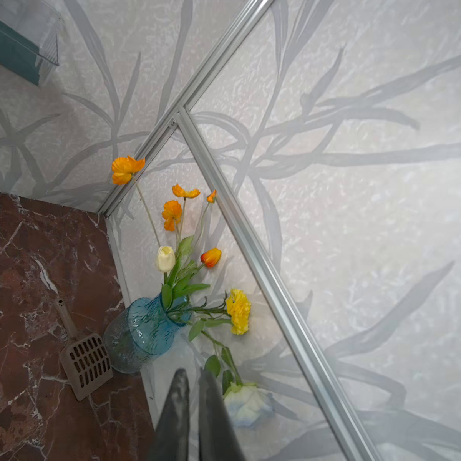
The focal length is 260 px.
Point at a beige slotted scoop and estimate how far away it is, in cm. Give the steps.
Position in the image: (83, 356)
Endpoints: (59, 299), (97, 388)
Size in the image = sqrt((97 - 59)**2 + (388 - 299)**2) = 97 px
Actual size ~ 19.2 cm
Depth = focal length * actual size / size in the image = 260 * 19.2 / 97 = 51.5 cm
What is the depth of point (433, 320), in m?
0.33
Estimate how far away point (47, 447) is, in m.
0.42
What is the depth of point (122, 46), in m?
0.53
